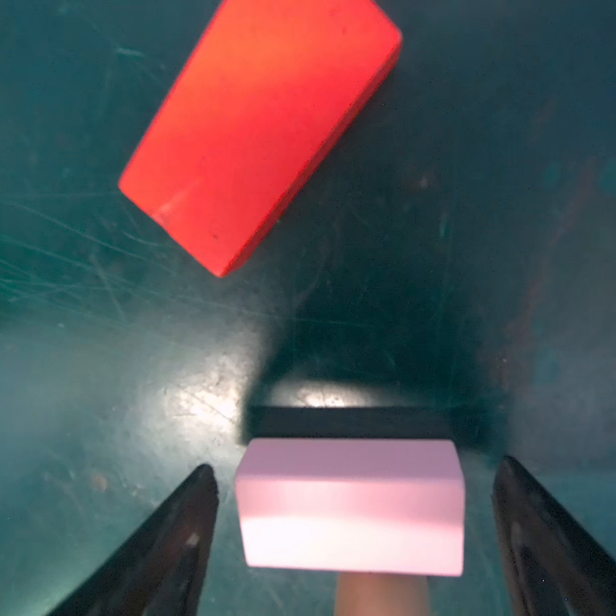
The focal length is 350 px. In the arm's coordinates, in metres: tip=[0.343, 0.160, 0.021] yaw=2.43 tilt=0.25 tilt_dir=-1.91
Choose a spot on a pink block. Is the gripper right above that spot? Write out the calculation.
Pink block: at (341, 503)
Going straight down, the gripper lands at: (342, 480)
Gap right in the picture: about 0.000 m
Gap up in the picture: about -0.001 m
Picture right, in the arm's axes = (cos(yaw), sin(yaw)) = (cos(2.43), sin(2.43)) = (-0.757, 0.653)
Picture up, in the arm's axes = (-sin(yaw), cos(yaw)) = (-0.653, -0.757)
Move = gap right * picture right + gap up * picture up = 0.000 * (-0.757, 0.653) + (-0.001) * (-0.653, -0.757) = (0.001, 0.001) m
New position = tip + move = (0.343, 0.160) + (0.001, 0.001) = (0.344, 0.161) m
Length of the move = sqrt(0.001^2 + 0.001^2) = 0.001 m
Lined up (within 0.02 m)? 0.001 < 0.02, so yes
